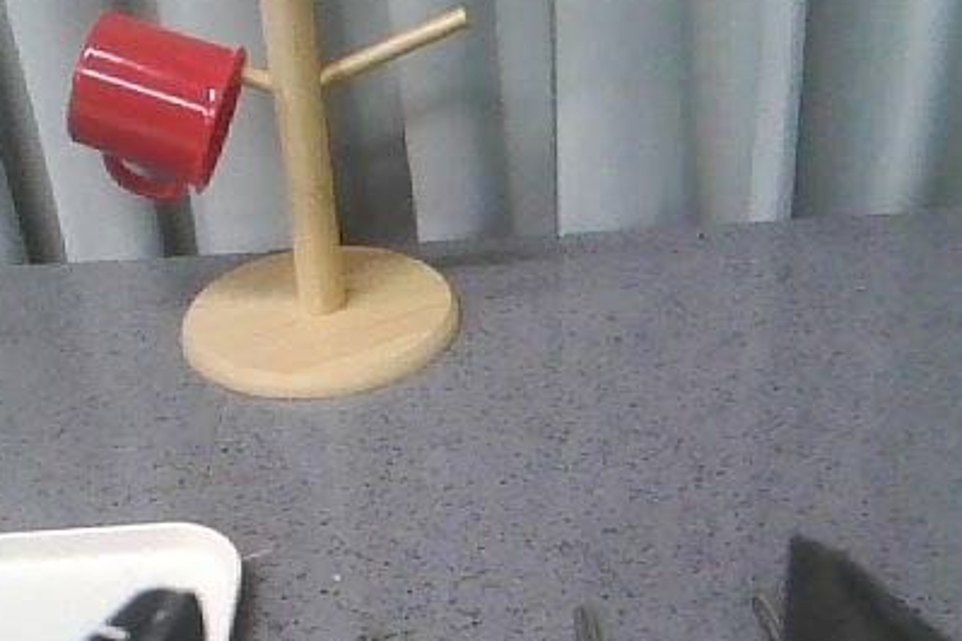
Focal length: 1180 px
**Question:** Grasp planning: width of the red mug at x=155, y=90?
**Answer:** 0.070 metres

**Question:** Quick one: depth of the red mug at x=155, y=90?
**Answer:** 0.545 metres

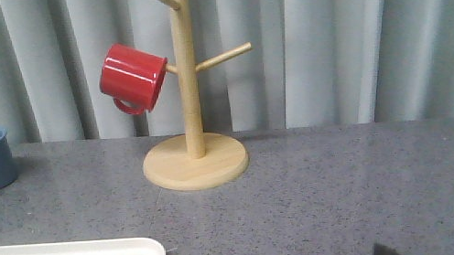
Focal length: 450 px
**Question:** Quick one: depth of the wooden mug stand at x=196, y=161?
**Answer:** 0.629 metres

